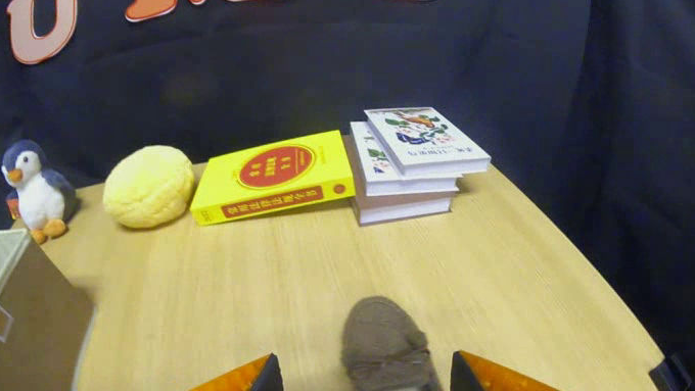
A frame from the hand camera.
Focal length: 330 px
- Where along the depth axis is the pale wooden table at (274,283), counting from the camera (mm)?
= 413
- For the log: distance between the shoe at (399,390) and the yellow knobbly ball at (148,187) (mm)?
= 473
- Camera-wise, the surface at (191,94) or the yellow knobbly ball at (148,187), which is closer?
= yellow knobbly ball at (148,187)
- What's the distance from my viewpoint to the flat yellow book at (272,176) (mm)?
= 539
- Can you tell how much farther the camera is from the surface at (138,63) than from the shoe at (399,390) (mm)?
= 358
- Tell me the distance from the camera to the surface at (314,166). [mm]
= 545
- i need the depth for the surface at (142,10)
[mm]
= 499
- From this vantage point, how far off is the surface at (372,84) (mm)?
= 726
